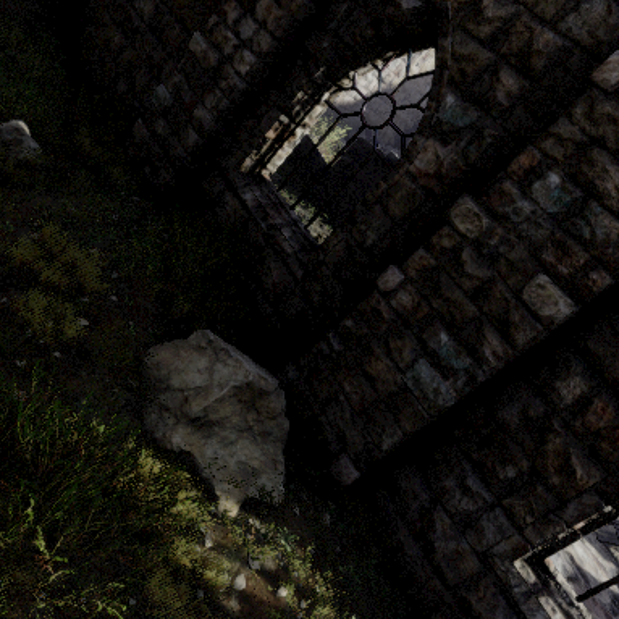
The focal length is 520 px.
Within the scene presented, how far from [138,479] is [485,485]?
3151 millimetres

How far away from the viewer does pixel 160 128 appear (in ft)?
24.2

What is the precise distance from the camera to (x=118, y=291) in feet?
18.2

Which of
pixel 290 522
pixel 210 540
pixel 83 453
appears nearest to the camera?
pixel 83 453

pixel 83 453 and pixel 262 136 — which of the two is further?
pixel 262 136

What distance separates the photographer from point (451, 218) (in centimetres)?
495

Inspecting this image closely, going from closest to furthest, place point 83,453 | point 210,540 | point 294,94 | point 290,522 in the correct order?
point 83,453, point 210,540, point 290,522, point 294,94

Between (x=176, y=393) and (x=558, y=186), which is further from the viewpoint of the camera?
(x=176, y=393)

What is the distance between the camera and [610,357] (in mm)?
4632

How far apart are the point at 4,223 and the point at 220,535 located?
3.77 meters

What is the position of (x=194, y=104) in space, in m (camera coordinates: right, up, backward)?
(-1.66, 2.95, -6.96)

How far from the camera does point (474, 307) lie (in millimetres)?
4896

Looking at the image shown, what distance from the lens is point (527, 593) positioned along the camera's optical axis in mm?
5123

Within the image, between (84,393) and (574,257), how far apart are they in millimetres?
4292

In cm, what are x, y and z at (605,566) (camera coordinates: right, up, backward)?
(472, -403, -941)

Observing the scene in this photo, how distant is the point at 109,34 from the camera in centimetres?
863

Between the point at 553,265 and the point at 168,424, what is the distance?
3.60m

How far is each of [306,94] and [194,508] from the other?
4937mm

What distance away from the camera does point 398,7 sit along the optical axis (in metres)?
5.58

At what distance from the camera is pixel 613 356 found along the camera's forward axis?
4619 mm

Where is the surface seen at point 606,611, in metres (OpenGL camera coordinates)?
(4.17, -4.18, -8.37)

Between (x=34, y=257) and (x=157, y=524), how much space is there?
2805 millimetres

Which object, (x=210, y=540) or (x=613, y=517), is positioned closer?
(x=210, y=540)
